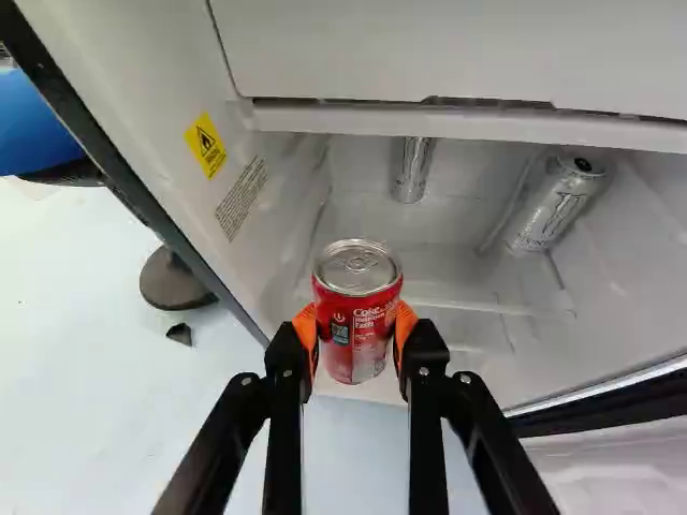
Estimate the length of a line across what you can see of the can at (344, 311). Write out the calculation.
True span ≈ 4.8 cm
Endpoints: (316, 311), (395, 311)
Span in the image = 395 - 316 = 79 px
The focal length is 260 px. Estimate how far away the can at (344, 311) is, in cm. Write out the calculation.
Distance from the camera = focal length · true span / span in the image = 260 · 4.8 / 79 = 15.8 cm
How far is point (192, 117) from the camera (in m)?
0.149
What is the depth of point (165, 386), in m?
0.693
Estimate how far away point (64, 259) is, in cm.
97.4
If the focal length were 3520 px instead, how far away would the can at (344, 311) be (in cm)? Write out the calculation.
Distance from the camera = focal length · true span / span in the image = 3520 · 4.8 / 79 = 213.9 cm
